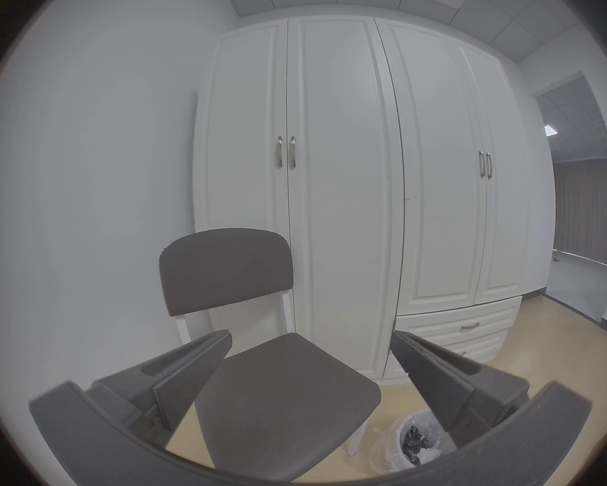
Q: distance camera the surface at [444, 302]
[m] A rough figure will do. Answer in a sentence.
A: From where the picture was taken, the surface at [444, 302] is about 0.57 m away.
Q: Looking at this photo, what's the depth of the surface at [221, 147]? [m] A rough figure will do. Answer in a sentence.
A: The estimated depth of the surface at [221, 147] from the camera is 0.59 m.
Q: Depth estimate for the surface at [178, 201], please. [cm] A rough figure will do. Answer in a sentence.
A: From the viewpoint of this photo, the surface at [178, 201] is 77 cm away.
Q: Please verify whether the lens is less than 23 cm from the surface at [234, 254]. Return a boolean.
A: false
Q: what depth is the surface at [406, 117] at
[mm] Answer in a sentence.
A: Along the camera's viewing axis, the surface at [406, 117] is 492 mm out.
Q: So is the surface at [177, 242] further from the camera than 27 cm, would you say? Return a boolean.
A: true
